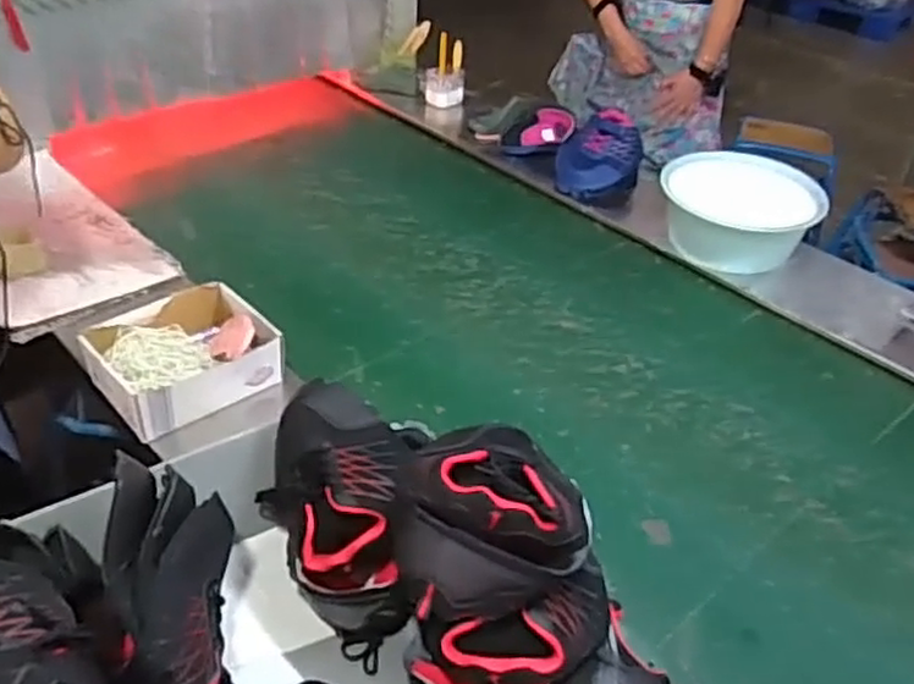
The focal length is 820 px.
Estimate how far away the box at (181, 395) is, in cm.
121.1
